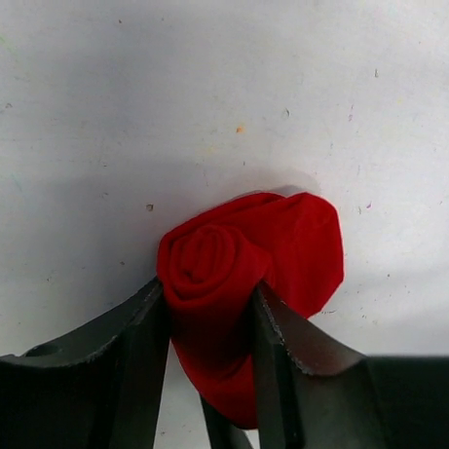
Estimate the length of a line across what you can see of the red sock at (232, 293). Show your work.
True size ≈ 8.2 cm
Edges: (186, 371), (289, 197)
Size in pixels = √((289 − 186)² + (371 − 197)²) = 202 px
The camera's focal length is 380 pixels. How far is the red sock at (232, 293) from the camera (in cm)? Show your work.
Distance = focal length × true size / size in pixels = 380 × 8.2 / 202 = 15.4 cm
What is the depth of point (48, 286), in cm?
12.8
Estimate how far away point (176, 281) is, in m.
0.13
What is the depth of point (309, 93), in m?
0.15
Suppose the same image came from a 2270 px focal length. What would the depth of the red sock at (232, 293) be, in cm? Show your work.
Distance = focal length × true size / size in pixels = 2270 × 8.2 / 202 = 92.1 cm
